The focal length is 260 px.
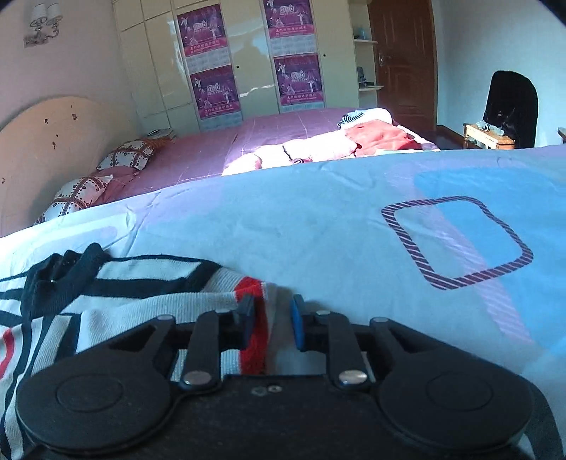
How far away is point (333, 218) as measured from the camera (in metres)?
0.229

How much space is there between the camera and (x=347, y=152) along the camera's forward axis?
38.12 inches

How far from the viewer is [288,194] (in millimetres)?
273

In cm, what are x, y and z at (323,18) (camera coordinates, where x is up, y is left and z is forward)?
(198.2, -40.0, 168.1)

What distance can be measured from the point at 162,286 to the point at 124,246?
102 mm

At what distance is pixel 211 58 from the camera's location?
1893 mm

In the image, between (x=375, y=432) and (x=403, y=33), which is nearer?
(x=375, y=432)

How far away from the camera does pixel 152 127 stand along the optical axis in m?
2.238

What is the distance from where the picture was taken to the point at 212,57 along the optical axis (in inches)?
74.40

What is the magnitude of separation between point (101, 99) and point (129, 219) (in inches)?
82.45

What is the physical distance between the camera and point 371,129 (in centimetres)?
107.0

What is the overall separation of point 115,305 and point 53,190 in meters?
1.530

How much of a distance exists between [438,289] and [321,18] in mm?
2541

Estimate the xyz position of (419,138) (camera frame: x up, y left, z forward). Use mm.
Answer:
(478, -654, 1028)

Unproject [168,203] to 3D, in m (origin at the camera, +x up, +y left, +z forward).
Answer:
(0.047, 0.134, 0.303)

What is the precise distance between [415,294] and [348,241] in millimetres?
70

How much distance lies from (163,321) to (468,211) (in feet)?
0.859

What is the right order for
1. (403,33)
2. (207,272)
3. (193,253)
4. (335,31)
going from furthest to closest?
(403,33)
(335,31)
(193,253)
(207,272)

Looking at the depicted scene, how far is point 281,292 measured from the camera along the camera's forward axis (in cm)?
17.5

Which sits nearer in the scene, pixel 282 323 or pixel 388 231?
pixel 282 323

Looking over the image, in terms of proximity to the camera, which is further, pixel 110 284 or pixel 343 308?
pixel 110 284

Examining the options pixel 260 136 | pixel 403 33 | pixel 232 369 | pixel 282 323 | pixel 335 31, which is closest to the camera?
pixel 232 369

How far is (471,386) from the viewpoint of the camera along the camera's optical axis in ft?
0.151
